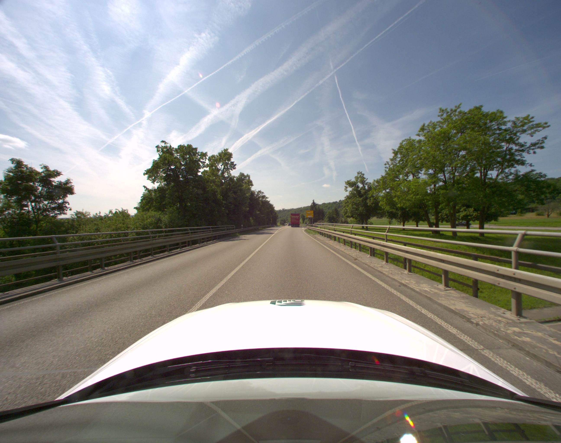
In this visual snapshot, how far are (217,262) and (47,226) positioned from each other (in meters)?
14.0

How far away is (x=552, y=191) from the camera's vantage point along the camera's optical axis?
837 inches

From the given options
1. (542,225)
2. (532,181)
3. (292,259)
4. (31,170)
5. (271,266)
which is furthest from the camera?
(542,225)

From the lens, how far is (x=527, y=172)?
2293cm

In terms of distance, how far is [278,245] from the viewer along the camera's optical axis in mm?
13325

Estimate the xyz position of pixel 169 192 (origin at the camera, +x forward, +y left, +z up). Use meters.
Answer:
(23.15, 12.70, 3.03)

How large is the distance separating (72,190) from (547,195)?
44550 millimetres

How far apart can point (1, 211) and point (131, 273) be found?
15.3 m

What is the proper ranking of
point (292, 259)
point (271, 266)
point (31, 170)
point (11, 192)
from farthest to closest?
point (31, 170), point (11, 192), point (292, 259), point (271, 266)

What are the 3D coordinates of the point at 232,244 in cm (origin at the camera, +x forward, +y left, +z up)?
(1528, 381, -173)

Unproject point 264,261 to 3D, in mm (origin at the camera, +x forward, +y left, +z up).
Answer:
(8076, 768, -1573)

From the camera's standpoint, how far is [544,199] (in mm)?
22194

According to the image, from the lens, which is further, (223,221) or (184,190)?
(223,221)

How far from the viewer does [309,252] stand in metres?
10.1

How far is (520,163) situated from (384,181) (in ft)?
48.3

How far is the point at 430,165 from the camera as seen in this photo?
90.0 feet

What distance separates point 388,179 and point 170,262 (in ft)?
105

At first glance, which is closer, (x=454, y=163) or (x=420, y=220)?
(x=454, y=163)

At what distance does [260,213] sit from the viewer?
2425 inches

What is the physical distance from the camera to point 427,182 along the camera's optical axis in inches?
921

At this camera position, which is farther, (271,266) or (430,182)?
(430,182)

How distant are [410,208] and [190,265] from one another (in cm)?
3018

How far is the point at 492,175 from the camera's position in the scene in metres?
27.1
